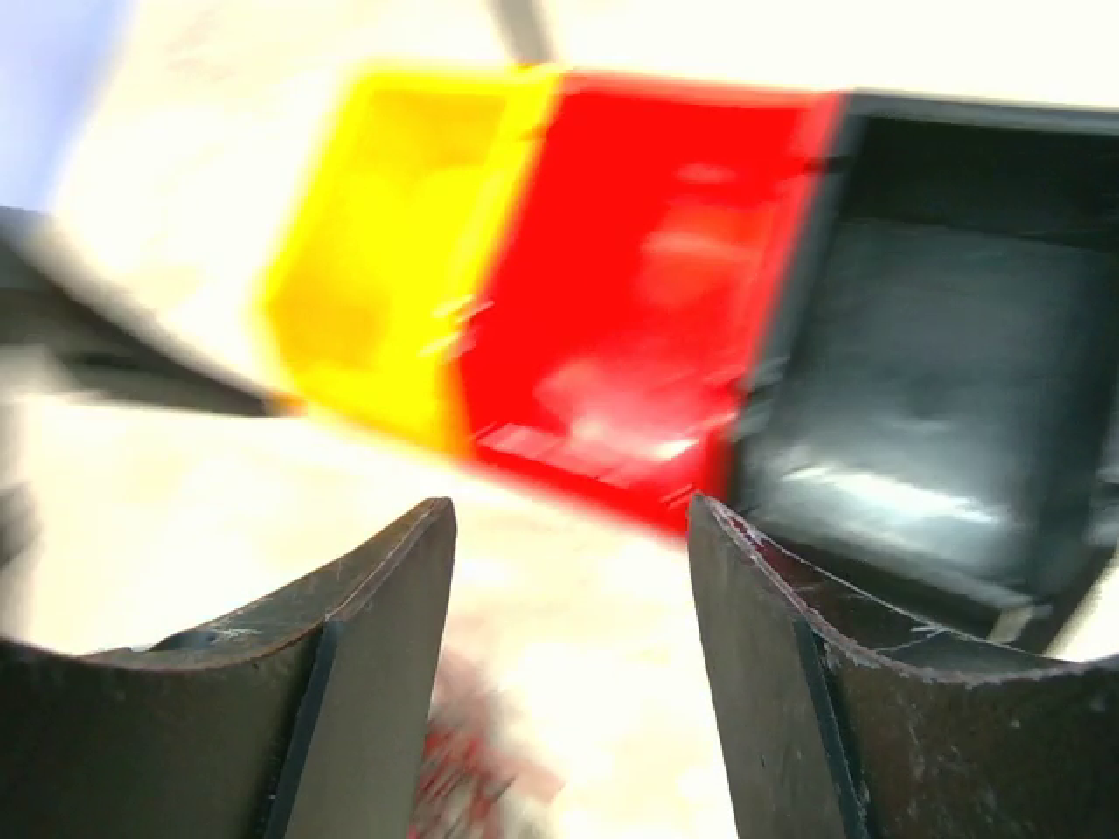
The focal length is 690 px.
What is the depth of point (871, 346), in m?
0.30
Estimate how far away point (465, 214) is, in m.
0.40
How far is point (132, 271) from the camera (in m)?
0.51
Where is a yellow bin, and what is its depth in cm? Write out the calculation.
Location: (378, 270)
Edges: (353, 419), (440, 71)
Size in the image = √((440 - 353)² + (419 - 71)²) = 359 px
Actual size ≈ 17.9 cm
Depth = focal length · actual size / size in the image = 690 · 17.9 / 359 = 34.4 cm
